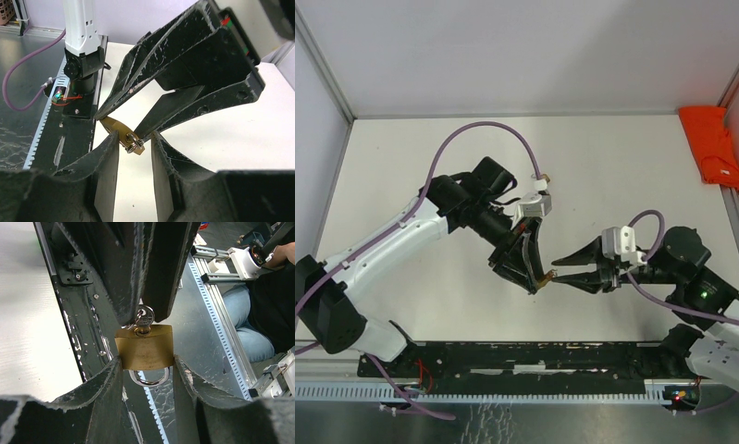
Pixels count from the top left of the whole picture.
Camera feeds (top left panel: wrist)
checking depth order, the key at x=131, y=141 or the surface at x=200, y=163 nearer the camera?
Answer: the key at x=131, y=141
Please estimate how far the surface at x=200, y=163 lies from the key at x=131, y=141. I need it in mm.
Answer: 369 millimetres
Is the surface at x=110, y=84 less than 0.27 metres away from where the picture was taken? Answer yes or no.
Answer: no
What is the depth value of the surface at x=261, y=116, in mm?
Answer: 635 millimetres
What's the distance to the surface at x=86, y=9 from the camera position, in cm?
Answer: 37 centimetres
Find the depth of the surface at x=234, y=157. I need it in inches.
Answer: 20 inches
